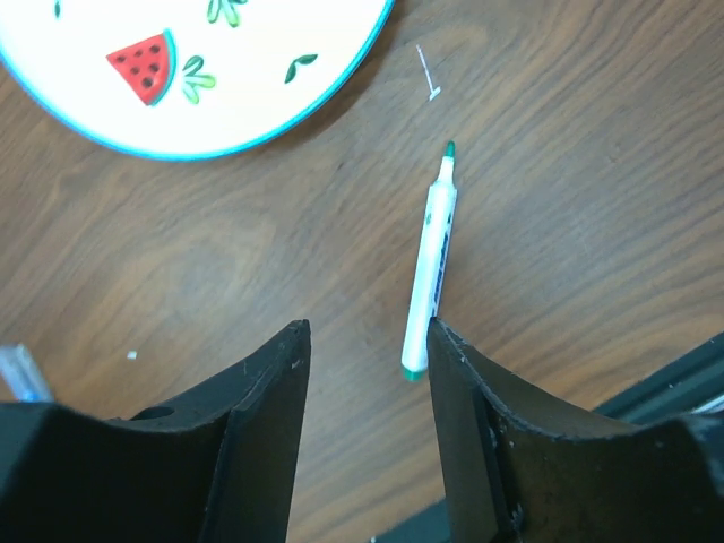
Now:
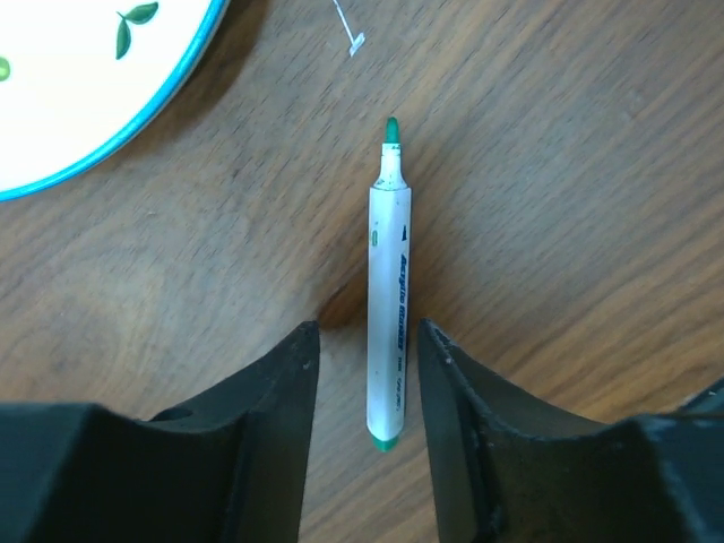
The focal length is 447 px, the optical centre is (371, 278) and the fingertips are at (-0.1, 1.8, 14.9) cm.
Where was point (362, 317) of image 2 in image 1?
[411, 276]
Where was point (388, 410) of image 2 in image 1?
[420, 347]
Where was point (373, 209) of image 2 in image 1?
[431, 199]
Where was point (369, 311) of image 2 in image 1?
[417, 271]
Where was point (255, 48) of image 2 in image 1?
[369, 87]
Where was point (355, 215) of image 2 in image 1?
[417, 204]
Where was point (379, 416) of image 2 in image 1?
[413, 352]
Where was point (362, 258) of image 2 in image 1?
[417, 234]
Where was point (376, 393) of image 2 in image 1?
[413, 334]
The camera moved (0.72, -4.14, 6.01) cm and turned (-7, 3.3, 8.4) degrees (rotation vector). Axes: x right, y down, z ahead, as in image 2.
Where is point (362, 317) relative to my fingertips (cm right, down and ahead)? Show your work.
Match in image 1: (411, 276)
Lens distortion: small
Without the rotation = (411, 276) rotated by (7, -3.3, -8.4) degrees = (381, 217)
Shift in y = 217 − 317 = -100 px
Pixels from centre = 217 − 278 = -61 px
Depth = (focal length × move down − pixels from centre × move ahead) ÷ shift = (447 × (-4.14) − (-61) × 6.01) ÷ (-100) = (-1850.58 − (-366.61)) ÷ (-100) = -1483.97 ÷ (-100) = 14.8 cm
Right of the camera = (x − centre x) × depth ÷ focal length = (362 − 371) × 14.8 ÷ 447 = -0.3 cm
Down from the camera = (y − centre y) × depth ÷ focal length = (317 − 278) × 14.8 ÷ 447 = 1.3 cm
Offset = (right, down, depth) − fingertips = (-0.3, 1.3, 14.8) − (-0.1, 1.8, 14.9) = (-0.2, -0.5, -0.1) cm
Between the fingers? yes
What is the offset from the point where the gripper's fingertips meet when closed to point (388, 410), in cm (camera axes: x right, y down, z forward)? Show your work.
Match in image 1: (420, 347)
Lens distortion: small
Without the rotation = (420, 347) rotated by (7, -3.3, -8.4) degrees = (399, 286)
Shift in y = 286 − 410 = -124 px
Pixels from centre = 286 − 278 = 8 px
Depth = (focal length × move down − pixels from centre × move ahead) ÷ shift = (447 × (-4.14) − 8 × 6.01) ÷ (-124) = (-1850.58 − 48.08) ÷ (-124) = -1898.66 ÷ (-124) = 15.3 cm
Right of the camera = (x − centre x) × depth ÷ focal length = (388 − 371) × 15.3 ÷ 447 = 0.6 cm
Down from the camera = (y − centre y) × depth ÷ focal length = (410 − 278) × 15.3 ÷ 447 = 4.5 cm
Offset = (right, down, depth) − fingertips = (0.6, 4.5, 15.3) − (-0.1, 1.8, 14.9) = (0.7, 2.7, 0.4) cm
Between the fingers? no
